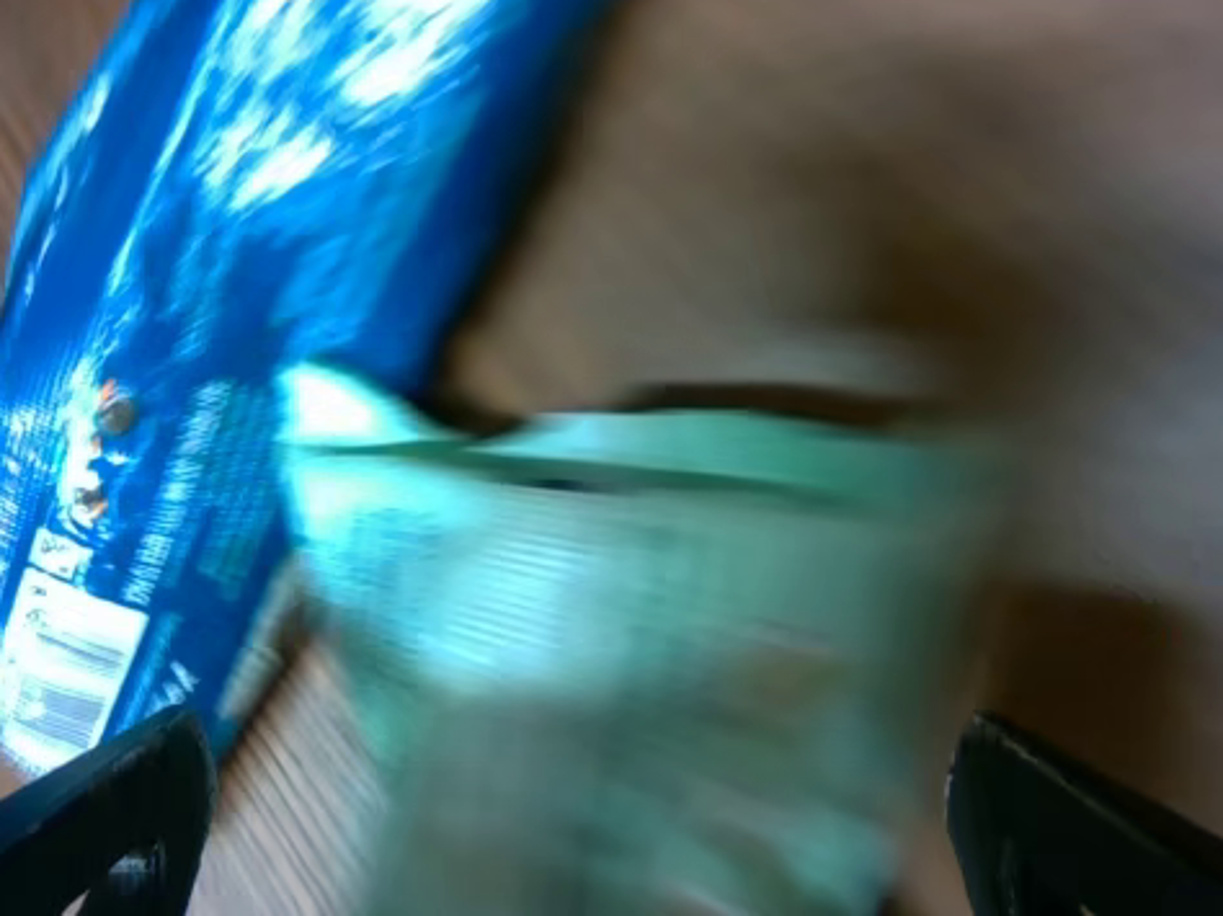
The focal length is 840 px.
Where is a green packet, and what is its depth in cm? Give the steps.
Pixel: (643, 594)
Endpoints: (332, 638), (935, 703)
Size in the image = √((935 − 332)² + (703 − 638)²) = 606 px
Real size ≈ 8.9 cm
Depth = focal length × real size / size in the image = 840 × 8.9 / 606 = 12.3 cm
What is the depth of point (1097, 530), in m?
0.098
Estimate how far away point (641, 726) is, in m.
0.118
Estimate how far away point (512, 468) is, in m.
0.120
